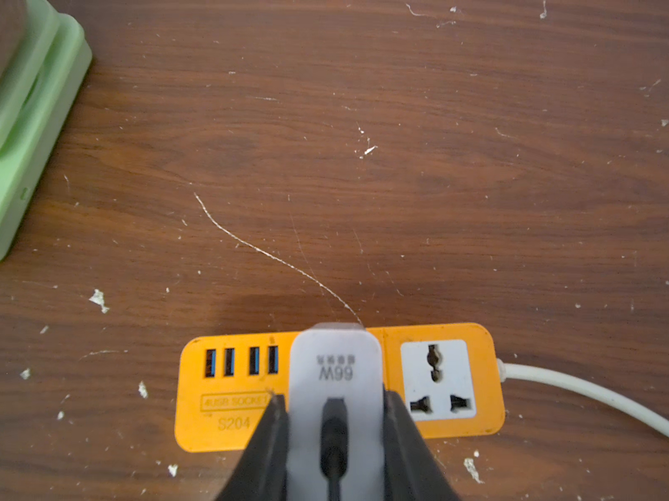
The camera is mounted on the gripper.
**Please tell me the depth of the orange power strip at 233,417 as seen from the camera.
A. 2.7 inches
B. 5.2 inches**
B. 5.2 inches

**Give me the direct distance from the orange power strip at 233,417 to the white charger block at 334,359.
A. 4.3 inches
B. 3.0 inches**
B. 3.0 inches

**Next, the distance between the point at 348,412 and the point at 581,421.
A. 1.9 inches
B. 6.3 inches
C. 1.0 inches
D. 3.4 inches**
B. 6.3 inches

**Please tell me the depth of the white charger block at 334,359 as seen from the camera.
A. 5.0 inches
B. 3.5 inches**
B. 3.5 inches

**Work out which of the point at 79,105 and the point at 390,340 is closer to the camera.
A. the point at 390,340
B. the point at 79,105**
A. the point at 390,340

